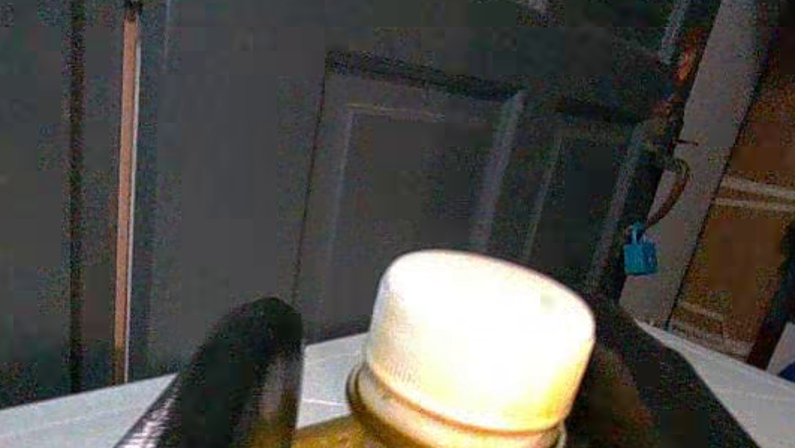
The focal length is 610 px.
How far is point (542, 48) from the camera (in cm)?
59.9
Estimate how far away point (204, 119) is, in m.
0.38
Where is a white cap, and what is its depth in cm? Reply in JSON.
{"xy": [481, 333], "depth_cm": 7.0}
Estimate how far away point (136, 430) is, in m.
0.07
